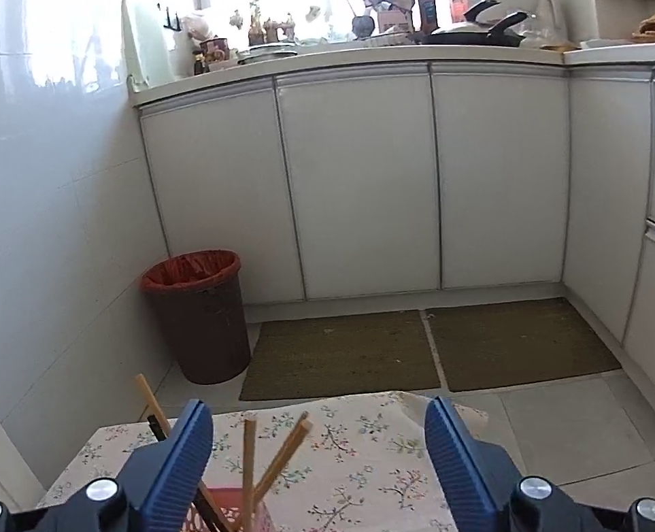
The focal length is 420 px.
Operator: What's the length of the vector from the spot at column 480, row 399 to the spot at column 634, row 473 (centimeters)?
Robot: roughly 40.4 cm
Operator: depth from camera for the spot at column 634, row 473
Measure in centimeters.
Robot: roughly 57.8 cm
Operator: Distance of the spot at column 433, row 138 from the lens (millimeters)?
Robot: roughly 1041 mm
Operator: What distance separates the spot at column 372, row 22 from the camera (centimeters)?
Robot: roughly 143.1 cm
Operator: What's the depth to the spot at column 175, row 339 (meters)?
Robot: roughly 1.007 m
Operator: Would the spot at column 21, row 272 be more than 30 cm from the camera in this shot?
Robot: yes
